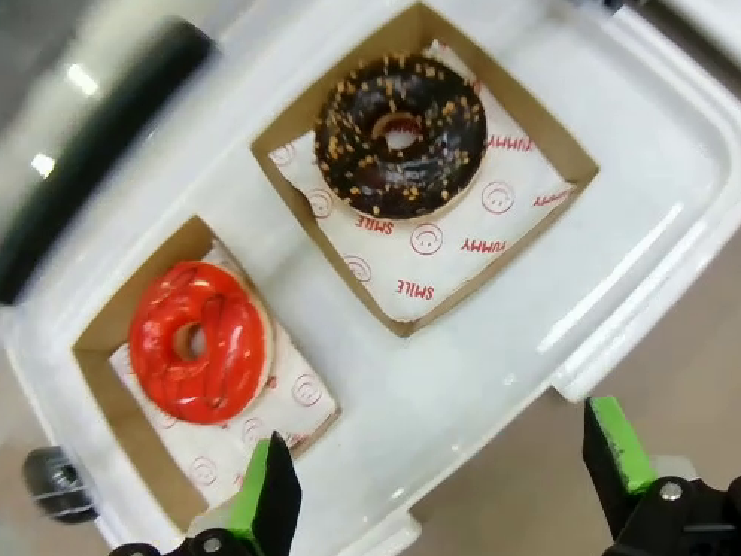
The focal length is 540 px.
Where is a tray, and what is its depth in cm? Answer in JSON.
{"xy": [676, 148], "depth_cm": 26.2}
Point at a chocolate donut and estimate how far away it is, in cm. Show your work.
Location: (407, 93)
Endpoints: (315, 136), (485, 136)
Apparent span = 485 - 315 = 170 px
Real span ≈ 8.7 cm
Distance = focal length · real span / apparent span = 540 · 8.7 / 170 = 27.6 cm
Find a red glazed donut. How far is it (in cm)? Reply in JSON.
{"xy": [202, 388], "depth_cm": 27.3}
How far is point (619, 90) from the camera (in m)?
0.271
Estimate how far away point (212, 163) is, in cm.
32.9
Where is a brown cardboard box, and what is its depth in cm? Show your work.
Location: (418, 26)
Endpoints: (331, 69), (507, 263)
Apparent span = √((507 - 331)² + (263 - 69)²) = 262 px
Real span ≈ 14.0 cm
Distance = focal length · real span / apparent span = 540 · 14.0 / 262 = 28.9 cm
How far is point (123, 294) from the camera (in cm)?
30.0
